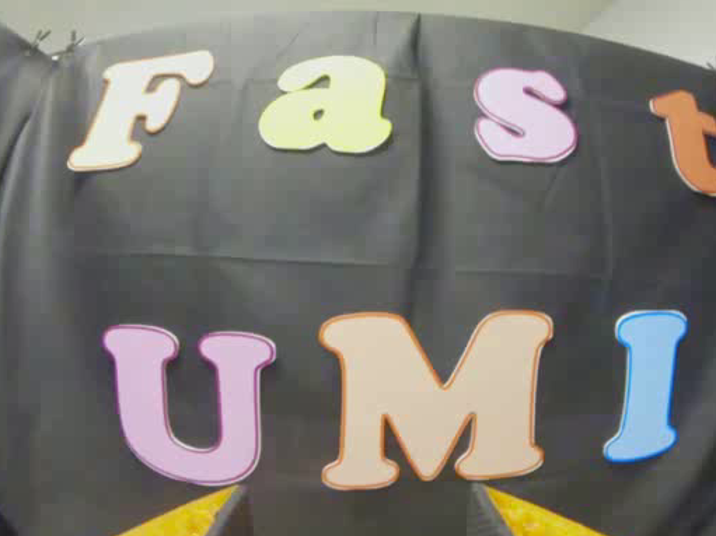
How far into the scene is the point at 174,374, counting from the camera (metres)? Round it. I'd estimate 0.65 m.
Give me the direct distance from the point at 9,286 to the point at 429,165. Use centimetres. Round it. I'd say 79 cm.
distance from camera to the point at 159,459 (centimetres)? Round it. It's about 62 cm away.
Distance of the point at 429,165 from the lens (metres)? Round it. 0.71 m from the camera.
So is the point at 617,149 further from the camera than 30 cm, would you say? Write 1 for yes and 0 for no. 1
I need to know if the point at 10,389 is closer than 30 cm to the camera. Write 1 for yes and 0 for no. 0
